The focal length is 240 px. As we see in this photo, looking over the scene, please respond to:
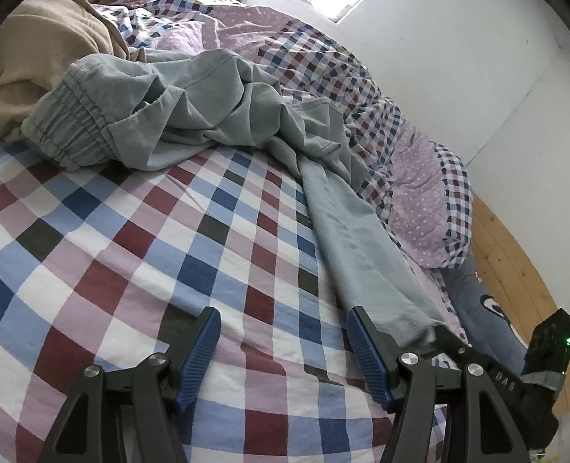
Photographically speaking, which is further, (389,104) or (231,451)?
(389,104)

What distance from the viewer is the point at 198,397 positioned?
85 mm

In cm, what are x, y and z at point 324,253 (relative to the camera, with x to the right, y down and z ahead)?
(4.2, 2.3, 25.2)

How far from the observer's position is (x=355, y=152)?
2.041 ft

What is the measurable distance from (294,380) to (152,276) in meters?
0.10

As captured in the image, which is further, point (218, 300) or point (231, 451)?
point (218, 300)

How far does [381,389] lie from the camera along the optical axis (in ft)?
0.22

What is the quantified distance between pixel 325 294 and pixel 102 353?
18.1 cm

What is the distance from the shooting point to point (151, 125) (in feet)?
0.50

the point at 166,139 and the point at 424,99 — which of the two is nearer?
the point at 166,139

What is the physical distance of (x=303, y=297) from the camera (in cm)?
19.1

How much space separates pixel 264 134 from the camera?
33.1 centimetres

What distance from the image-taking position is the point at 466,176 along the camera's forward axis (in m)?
0.69

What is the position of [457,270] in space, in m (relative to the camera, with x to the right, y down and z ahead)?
(0.680, 0.139, 0.754)

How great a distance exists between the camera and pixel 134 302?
10.3 centimetres

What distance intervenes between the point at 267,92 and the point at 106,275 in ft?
1.09

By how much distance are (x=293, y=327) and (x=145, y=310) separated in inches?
3.95

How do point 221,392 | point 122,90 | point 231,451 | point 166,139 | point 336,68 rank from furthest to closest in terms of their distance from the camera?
point 336,68
point 166,139
point 122,90
point 221,392
point 231,451

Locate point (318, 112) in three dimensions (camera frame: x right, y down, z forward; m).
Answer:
(0.072, -0.258, 0.471)

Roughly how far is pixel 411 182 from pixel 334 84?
41.1 centimetres

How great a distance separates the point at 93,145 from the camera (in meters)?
0.12

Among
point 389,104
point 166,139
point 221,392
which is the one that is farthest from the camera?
point 389,104

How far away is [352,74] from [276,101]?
50.5 centimetres
